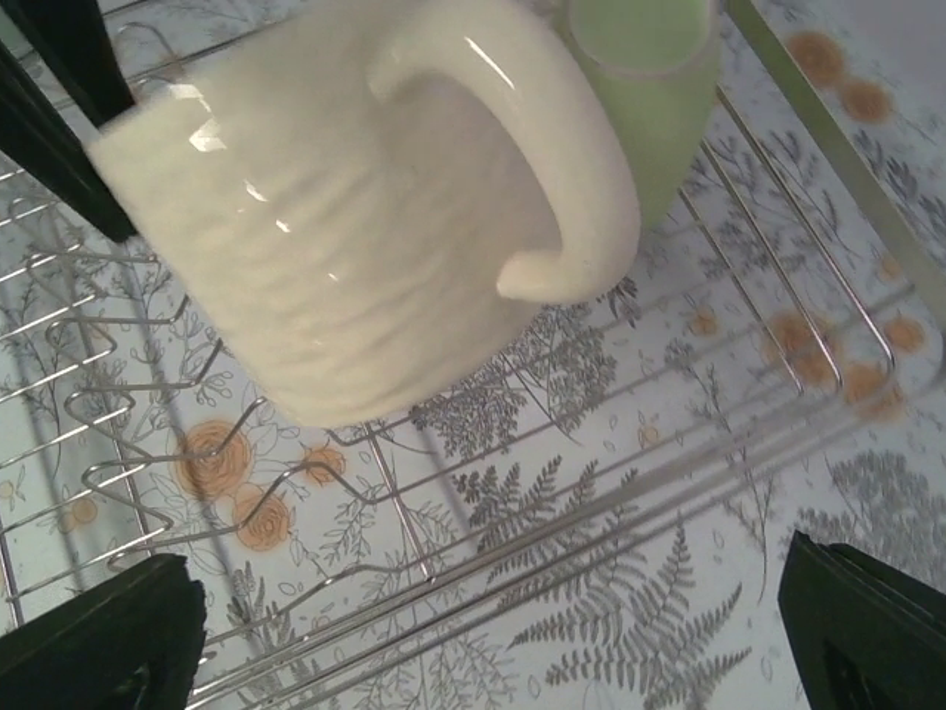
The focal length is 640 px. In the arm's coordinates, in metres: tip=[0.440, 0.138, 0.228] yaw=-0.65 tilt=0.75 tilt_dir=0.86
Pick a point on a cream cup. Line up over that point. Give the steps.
Cream cup: pixel (352, 222)
Spot straight below the gripper: (488, 571)
Gap right in the image ≈ -0.029 m
Gap up in the image ≈ 0.068 m
Image right, in the arm's axes = (cos(yaw), sin(yaw)) = (cos(-0.65), sin(-0.65)) = (0.796, -0.605)
Image up, in the arm's axes = (-sin(yaw), cos(yaw)) = (0.605, 0.796)
Move = gap right × image right + gap up × image up = -0.029 × (0.796, -0.605) + 0.068 × (0.605, 0.796) = (0.018, 0.072) m
Goal = tip + move = (0.440, 0.138) + (0.018, 0.072) = (0.458, 0.210) m
Distance to move = √(0.018² + 0.072²) = 0.074 m
Already lined up (within 0.02 m)? 0.074 ≥ 0.02, so no
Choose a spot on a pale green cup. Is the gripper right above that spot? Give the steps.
Pale green cup: pixel (643, 82)
Spot straight below the gripper: (488, 571)
Gap right in the image ≈ 0.053 m
Gap up in the image ≈ 0.165 m
Image right, in the arm's axes = (cos(yaw), sin(yaw)) = (cos(-0.65), sin(-0.65)) = (0.796, -0.605)
Image up, in the arm's axes = (-sin(yaw), cos(yaw)) = (0.605, 0.796)
Move = gap right × image right + gap up × image up = 0.053 × (0.796, -0.605) + 0.165 × (0.605, 0.796) = (0.142, 0.099) m
Goal = tip + move = (0.440, 0.138) + (0.142, 0.099) = (0.582, 0.237) m
Distance to move = √(0.142² + 0.099²) = 0.173 m
Lined up (within 0.02 m)? 0.173 ≥ 0.02, so no
